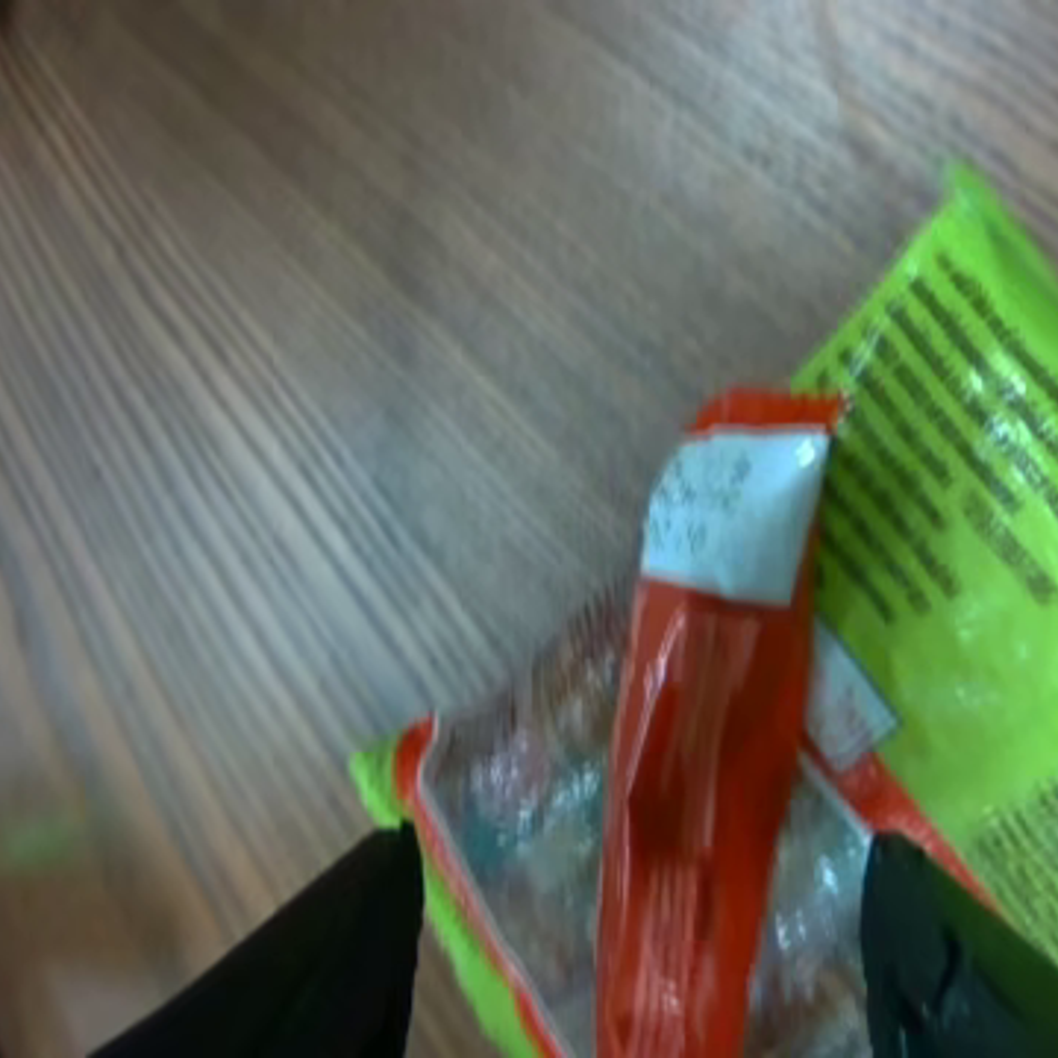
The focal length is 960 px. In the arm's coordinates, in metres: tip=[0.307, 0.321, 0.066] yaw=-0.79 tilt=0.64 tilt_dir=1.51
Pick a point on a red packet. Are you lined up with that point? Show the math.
Red packet: pixel (712, 709)
Going straight down, the gripper lands at: (792, 776)
Error right in the picture ≈ -0.009 m
Error up in the picture ≈ 0.011 m
Picture right, in the arm's axes = (cos(yaw), sin(yaw)) = (cos(-0.79), sin(-0.79)) = (0.704, -0.710)
Picture up, in the arm's axes = (-sin(yaw), cos(yaw)) = (0.710, 0.704)
Move = error right · picture right + error up · picture up = -0.009 · (0.704, -0.710) + 0.011 · (0.710, 0.704) = (0.001, 0.014) m
Target = tip + move = (0.307, 0.321) + (0.001, 0.014) = (0.308, 0.335) m
Distance to move = √(0.001² + 0.014²) = 0.014 m
Lined up (within 0.02 m)? 0.014 < 0.02, so yes
